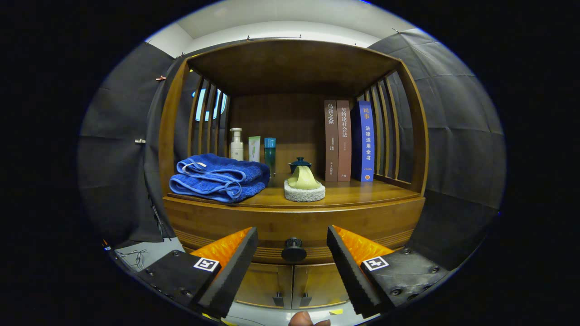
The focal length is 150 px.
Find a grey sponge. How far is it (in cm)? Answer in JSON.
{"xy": [297, 195], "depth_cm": 23.8}
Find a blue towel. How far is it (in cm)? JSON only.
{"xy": [204, 184], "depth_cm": 22.4}
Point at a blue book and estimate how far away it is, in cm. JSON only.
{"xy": [361, 113], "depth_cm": 36.9}
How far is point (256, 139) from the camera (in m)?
0.461
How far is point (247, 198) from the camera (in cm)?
25.2
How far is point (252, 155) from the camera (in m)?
0.464
